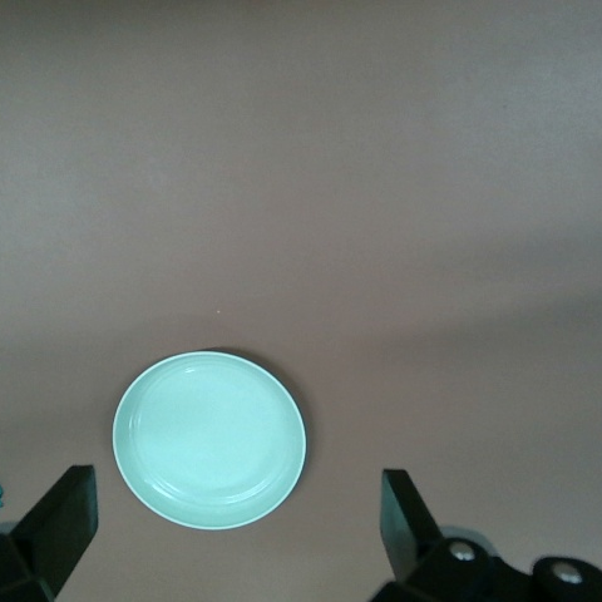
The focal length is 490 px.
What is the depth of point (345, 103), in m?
0.44
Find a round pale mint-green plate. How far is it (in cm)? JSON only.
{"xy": [210, 433], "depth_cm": 51.3}
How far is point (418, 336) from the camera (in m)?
0.48
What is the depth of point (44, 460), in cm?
53.6
